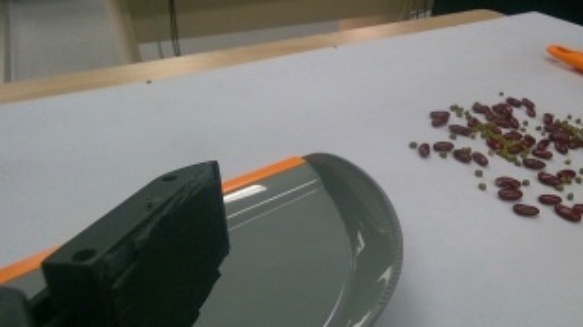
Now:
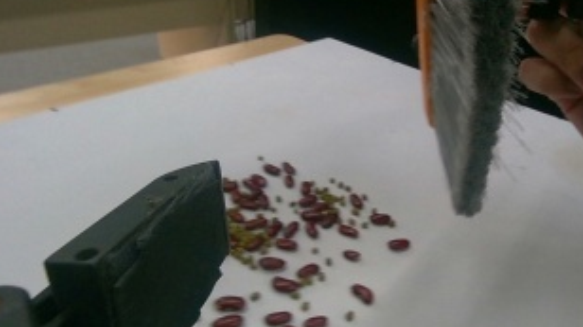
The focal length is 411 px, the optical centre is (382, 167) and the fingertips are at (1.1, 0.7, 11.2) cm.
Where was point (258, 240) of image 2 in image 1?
[518, 147]
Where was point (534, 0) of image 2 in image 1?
out of view
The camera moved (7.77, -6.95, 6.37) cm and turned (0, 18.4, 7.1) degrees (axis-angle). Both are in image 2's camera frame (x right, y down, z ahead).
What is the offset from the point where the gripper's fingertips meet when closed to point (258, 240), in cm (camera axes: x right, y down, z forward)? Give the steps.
Same point in image 1: (518, 147)
Lens distortion: small
With the camera's turn undone = (518, 147) rotated by (0, -18.4, -7.1) degrees = (378, 140)
Shift in x = 378 - 258 = 120 px
Pixels from centre = 378 - 382 = -4 px
Depth = (focal length · move right - pixels from centre · move ahead) / shift = (411 · 7.77 - (-4) · 6.37) / 120 = (3193.47 - (-25.48)) / 120 = 3218.95 / 120 = 26.8 cm
Right of the camera = (x - centre x) · depth / focal length = (258 - 382) · 26.8 / 411 = -8.1 cm
Down from the camera = (y - centre y) · depth / focal length = (240 - 167) · 26.8 / 411 = 4.8 cm
Offset = (right, down, depth) - fingertips = (-8.1, 4.8, 26.8) - (1.1, 0.7, 11.2) = (-9.2, 4.1, 15.6) cm
Is that point where the fingertips would close? no
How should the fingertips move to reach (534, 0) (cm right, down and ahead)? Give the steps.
Same point in image 1: out of view, so can't triangulate
Depth ≈ 20.3 cm
Right of the camera = (x - centre x) · depth / focal length = (534 - 382) · 20.3 / 411 = 7.5 cm
Down from the camera = (y - centre y) · depth / focal length = (0 - 167) · 20.3 / 411 = -8.2 cm
Offset = (right, down, depth) - fingertips = (7.5, -8.2, 20.3) - (1.1, 0.7, 11.2) = (6.4, -8.9, 9.1) cm
Is that point where the fingertips would close? no
